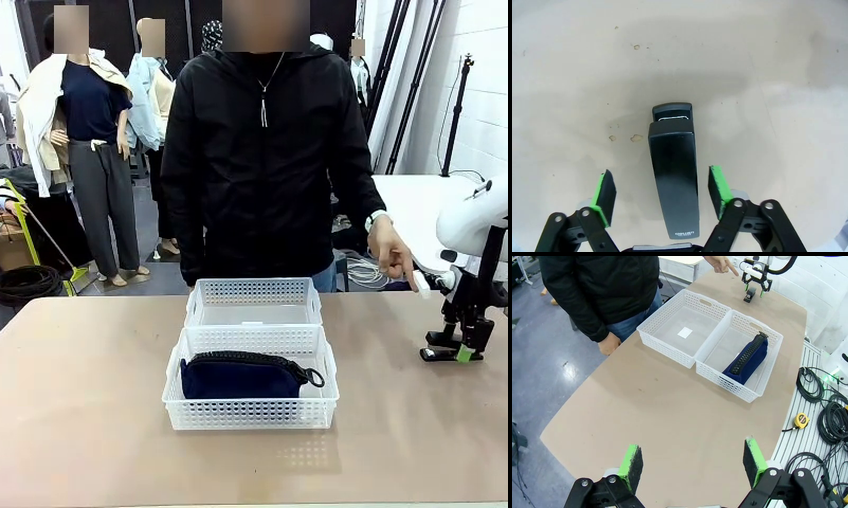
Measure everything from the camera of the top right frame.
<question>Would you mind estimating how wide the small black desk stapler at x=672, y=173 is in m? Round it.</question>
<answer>~0.03 m.</answer>
